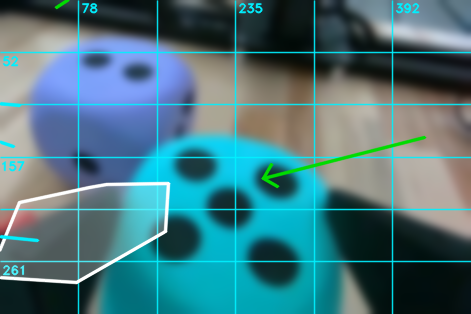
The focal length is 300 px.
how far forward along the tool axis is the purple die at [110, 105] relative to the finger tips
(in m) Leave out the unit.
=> 0.06
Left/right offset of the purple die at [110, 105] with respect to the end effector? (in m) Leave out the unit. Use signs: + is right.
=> -0.05
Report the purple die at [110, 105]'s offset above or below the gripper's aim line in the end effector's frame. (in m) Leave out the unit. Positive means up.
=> 0.02
